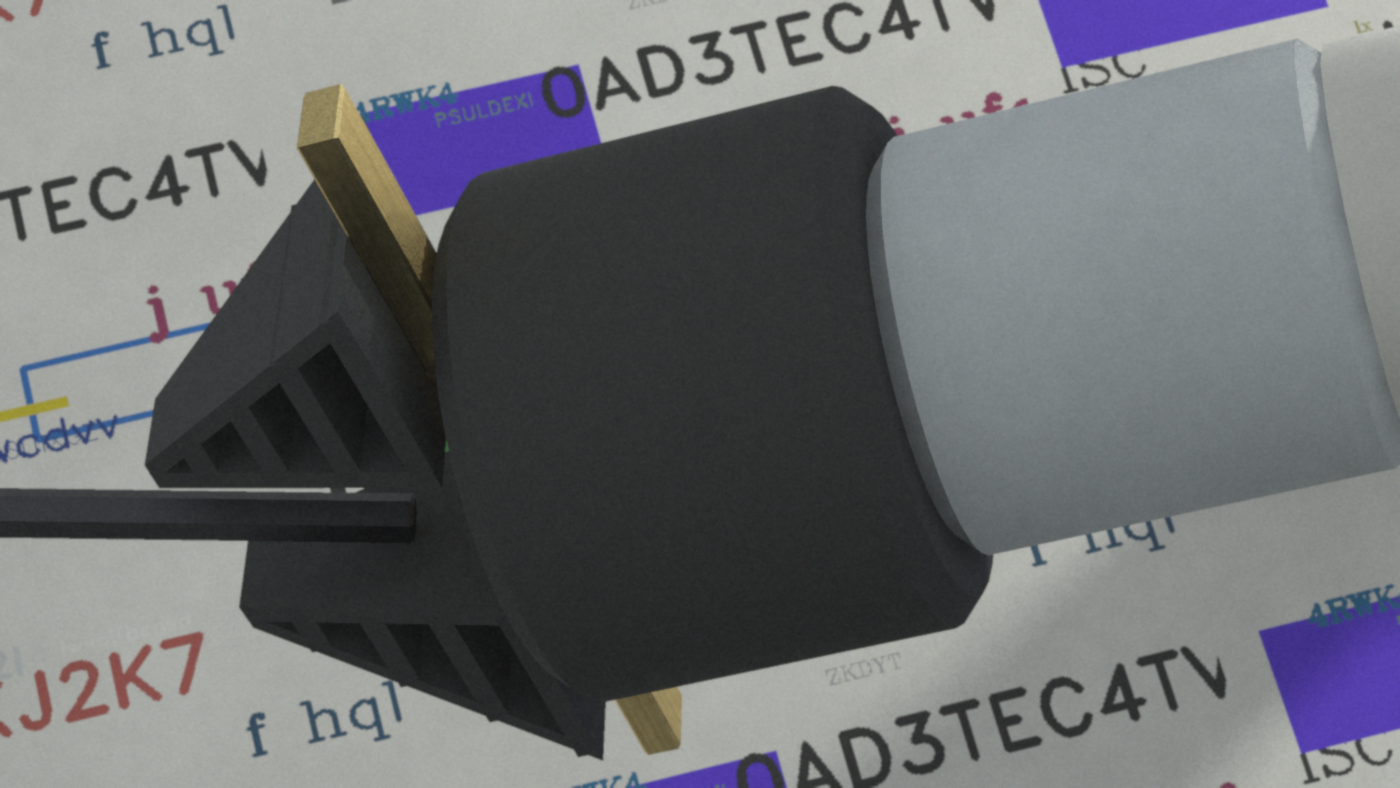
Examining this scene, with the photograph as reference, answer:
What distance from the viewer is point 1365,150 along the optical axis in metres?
0.486

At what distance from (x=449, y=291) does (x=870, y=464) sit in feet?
0.206

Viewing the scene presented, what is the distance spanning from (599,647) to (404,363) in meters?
0.047

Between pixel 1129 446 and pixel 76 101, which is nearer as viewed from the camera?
pixel 1129 446

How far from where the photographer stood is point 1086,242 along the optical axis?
491 mm

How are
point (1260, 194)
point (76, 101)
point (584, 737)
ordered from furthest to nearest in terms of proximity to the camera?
point (76, 101) → point (584, 737) → point (1260, 194)

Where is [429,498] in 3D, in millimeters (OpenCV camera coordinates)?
(-40, 15, 560)

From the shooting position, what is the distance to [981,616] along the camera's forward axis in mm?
955

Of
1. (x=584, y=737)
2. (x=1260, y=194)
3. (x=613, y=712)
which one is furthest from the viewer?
(x=613, y=712)

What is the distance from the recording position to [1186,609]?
0.957 meters

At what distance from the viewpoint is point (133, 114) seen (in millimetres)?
1014

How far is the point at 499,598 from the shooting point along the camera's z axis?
512mm

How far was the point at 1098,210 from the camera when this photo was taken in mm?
492

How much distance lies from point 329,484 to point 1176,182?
0.412 ft

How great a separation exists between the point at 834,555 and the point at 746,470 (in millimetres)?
17

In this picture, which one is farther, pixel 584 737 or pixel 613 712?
pixel 613 712

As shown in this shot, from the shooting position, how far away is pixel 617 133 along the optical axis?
3.322 ft

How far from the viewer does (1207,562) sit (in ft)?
3.156

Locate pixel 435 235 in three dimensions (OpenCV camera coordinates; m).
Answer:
(-0.070, -0.042, 0.999)

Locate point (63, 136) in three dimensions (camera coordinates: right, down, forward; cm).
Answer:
(-17.0, -6.9, 101.1)

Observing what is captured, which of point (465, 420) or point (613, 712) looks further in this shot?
point (613, 712)

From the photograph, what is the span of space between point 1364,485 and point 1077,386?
49.4cm

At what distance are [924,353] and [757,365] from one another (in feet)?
0.073
